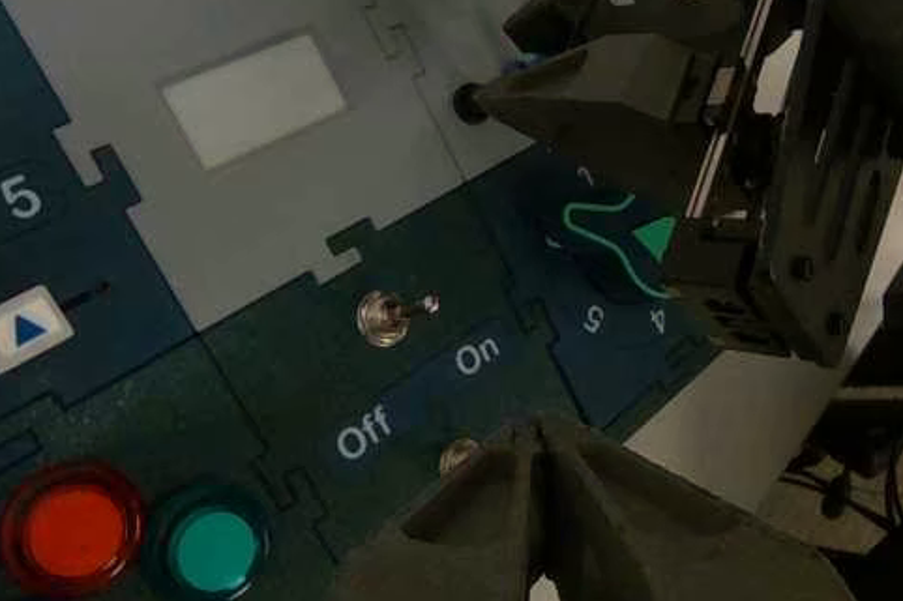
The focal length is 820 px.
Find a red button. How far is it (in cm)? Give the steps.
Pixel: (74, 510)
Opposite edges: (63, 467), (79, 593)
Size in pixels = √((79 − 63)² + (593 − 467)²) = 127 px
Real size ≈ 3.0 cm
Distance from the camera = focal length × real size / size in pixels = 820 × 3.0 / 127 = 19.4 cm
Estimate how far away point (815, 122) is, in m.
0.15
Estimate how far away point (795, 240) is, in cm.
14.8
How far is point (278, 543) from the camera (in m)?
0.22
